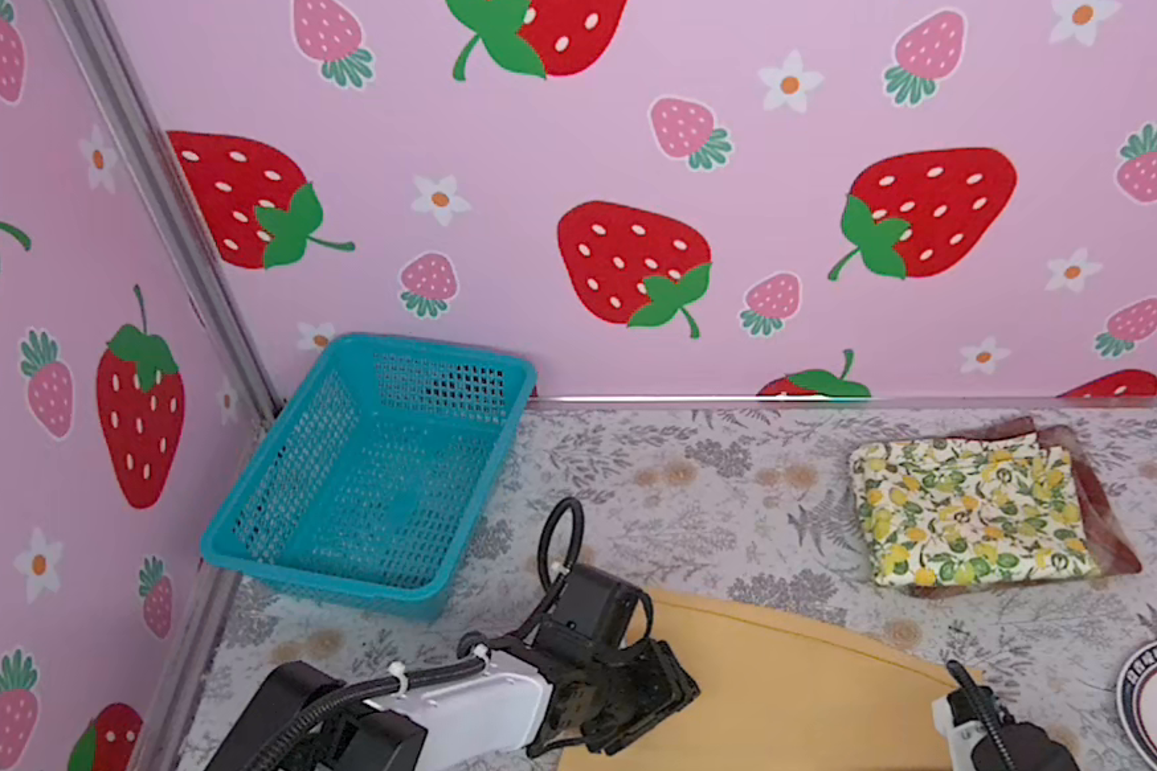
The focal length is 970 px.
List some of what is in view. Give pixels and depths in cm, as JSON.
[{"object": "red plaid skirt", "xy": [1111, 550], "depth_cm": 107.6}, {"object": "teal plastic basket", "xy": [371, 488], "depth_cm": 115.8}]
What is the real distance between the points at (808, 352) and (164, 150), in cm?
75.0
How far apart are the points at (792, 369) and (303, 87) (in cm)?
62.9
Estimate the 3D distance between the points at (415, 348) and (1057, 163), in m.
0.76
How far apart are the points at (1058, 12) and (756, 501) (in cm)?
58.2
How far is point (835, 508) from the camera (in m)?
1.14
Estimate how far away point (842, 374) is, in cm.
124.8
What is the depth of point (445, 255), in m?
1.12
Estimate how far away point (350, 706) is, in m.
0.53
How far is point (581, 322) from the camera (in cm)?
117.3
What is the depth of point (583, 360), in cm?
119.4
